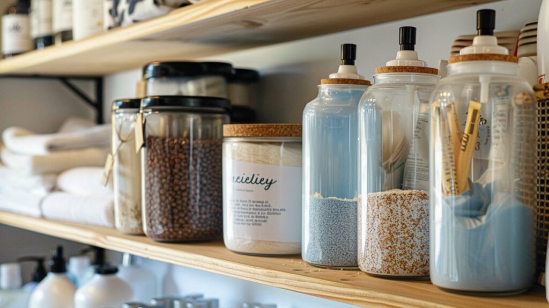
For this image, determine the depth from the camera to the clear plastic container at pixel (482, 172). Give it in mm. I'd estimate 863 mm.
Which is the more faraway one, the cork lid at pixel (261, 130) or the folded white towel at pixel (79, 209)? The folded white towel, by depth.
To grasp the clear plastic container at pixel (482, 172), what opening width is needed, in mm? Around 95 mm, I'd say.
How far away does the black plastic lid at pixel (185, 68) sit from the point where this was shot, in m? Close to 1.250 m.
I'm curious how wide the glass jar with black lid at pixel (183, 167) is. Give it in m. My estimate is 0.098 m.
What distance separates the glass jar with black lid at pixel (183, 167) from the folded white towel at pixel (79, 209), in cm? I get 29.5 cm.
